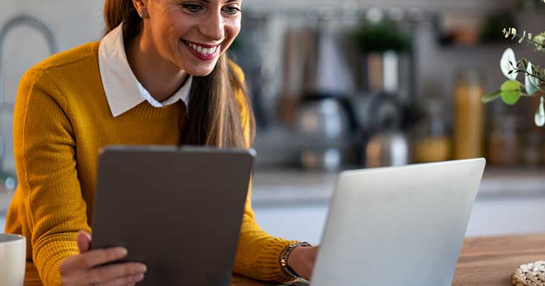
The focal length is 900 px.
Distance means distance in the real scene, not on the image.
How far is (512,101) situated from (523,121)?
6.34ft

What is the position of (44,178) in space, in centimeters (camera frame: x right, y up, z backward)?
(-36, -6, -144)

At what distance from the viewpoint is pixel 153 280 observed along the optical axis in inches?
45.0

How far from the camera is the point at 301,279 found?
1425mm

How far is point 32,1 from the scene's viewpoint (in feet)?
9.80

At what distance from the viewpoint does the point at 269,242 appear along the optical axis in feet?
4.81

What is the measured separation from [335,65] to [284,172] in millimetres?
431

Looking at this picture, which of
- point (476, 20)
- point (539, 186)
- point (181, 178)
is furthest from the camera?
point (476, 20)

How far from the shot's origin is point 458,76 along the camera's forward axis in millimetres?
3301

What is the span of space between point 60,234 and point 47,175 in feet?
0.36

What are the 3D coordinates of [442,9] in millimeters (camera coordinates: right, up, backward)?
(632, 494, -3302)

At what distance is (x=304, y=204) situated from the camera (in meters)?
2.67

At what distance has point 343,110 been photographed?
3221 mm

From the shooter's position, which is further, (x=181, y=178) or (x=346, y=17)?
(x=346, y=17)

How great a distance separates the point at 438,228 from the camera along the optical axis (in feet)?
4.07

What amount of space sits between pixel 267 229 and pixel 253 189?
152mm

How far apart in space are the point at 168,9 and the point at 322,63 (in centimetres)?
165

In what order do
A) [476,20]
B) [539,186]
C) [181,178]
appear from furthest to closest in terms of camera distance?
[476,20] > [539,186] > [181,178]

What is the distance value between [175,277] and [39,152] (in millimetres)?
437

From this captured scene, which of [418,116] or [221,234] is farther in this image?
[418,116]

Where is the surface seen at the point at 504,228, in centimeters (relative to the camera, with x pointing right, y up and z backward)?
(73, -27, -281)

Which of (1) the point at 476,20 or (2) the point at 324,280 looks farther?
(1) the point at 476,20

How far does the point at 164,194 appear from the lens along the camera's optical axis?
1078 mm
